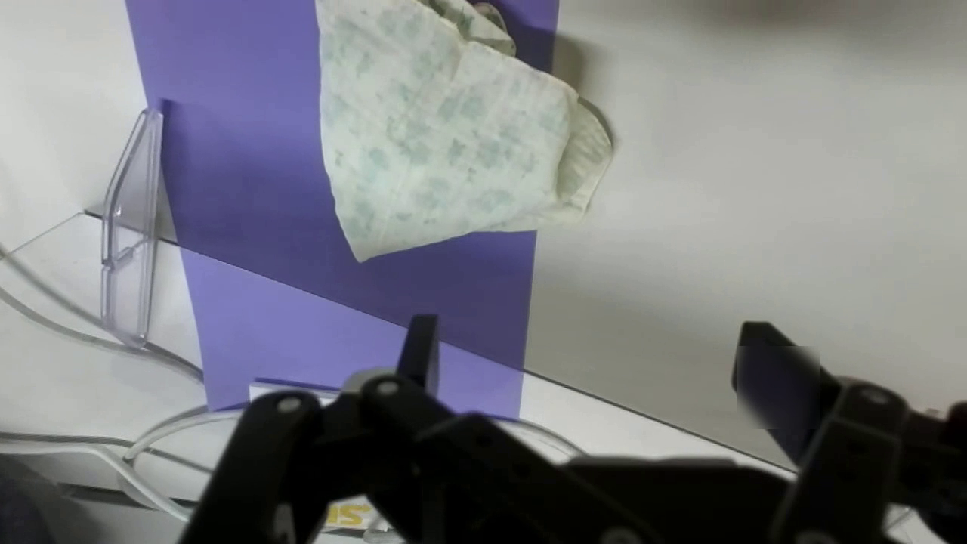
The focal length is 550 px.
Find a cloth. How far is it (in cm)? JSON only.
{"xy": [468, 148], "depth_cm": 31.2}
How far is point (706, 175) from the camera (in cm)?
36.4
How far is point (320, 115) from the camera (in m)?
0.328
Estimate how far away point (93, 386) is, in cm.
46.6
